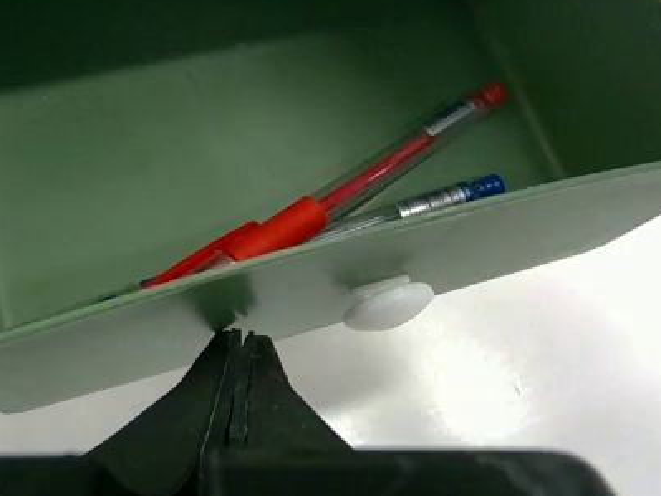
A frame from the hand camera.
Question: Estimate the camera's range to the red pen at <310, 213>. Give it in mm. Use a full sentence.
Answer: Relative to the camera, the red pen at <310, 213> sits at a depth of 176mm.

Question: Which is nearer to the camera, would you say: the white knob at <390, 302> or the spot at pixel <259, 10>? Use a full sentence.
Answer: Between the white knob at <390, 302> and the spot at pixel <259, 10>, the one more in the foreground is the white knob at <390, 302>.

Question: Now determine: the spot at pixel <632, 448> or the spot at pixel <545, 153>, which is farther from the camera? Use a full sentence.
Answer: Seen from the camera, of the spot at pixel <632, 448> and the spot at pixel <545, 153> the further one is the spot at pixel <632, 448>.

Question: what is distance between the spot at pixel <378, 435> and the red pen at <310, 213>
Give it in mm. Use a full sentence.
Answer: A string stretched from the spot at pixel <378, 435> to the red pen at <310, 213> would measure 177mm.

Question: How far is it from the white knob at <390, 302> over to the spot at pixel <632, 448>, in mm? Use a full sentence.
Answer: Between the white knob at <390, 302> and the spot at pixel <632, 448>, the distance is 244mm.

Question: In the actual world, the spot at pixel <443, 70> is how far from the spot at pixel <259, 10>, in mm? Use a full sentence.
Answer: The Euclidean distance from the spot at pixel <443, 70> to the spot at pixel <259, 10> measures 63mm.

Question: What's the difference between how far the spot at pixel <570, 151> is and how far the spot at pixel <428, 244> is from the camera, in mm? Use a full sentence.
Answer: How much farther the spot at pixel <570, 151> is than the spot at pixel <428, 244> from the camera: 61mm.

Question: How far away from the viewer does the spot at pixel <378, 435> sit, in mm? Use a full sentence.
Answer: Measured from the camera, the spot at pixel <378, 435> is 318mm away.

